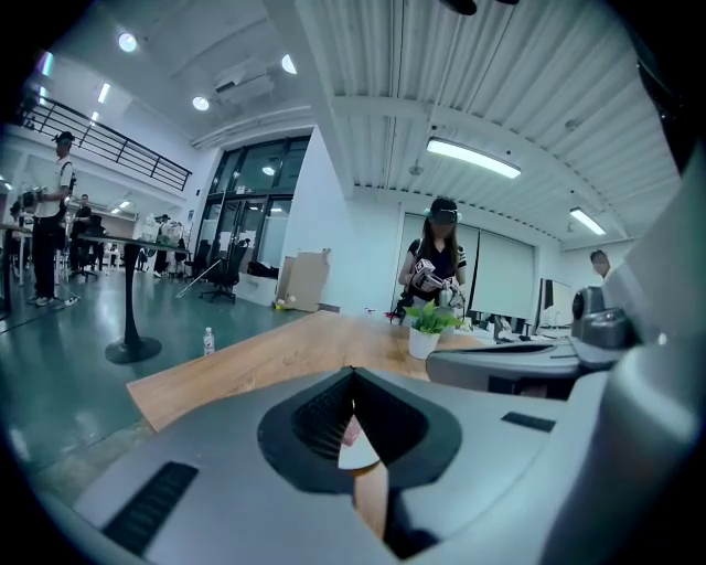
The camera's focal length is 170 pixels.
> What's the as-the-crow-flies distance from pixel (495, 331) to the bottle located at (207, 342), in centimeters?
About 385.4 cm.
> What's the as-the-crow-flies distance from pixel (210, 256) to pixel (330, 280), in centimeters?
About 354.2 cm.
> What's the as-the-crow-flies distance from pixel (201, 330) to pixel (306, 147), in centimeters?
About 471.1 cm.
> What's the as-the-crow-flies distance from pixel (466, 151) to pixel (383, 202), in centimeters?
About 189.8 cm.
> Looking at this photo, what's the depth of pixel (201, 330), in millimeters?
1318 mm from the camera.
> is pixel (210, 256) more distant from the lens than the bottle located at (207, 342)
yes
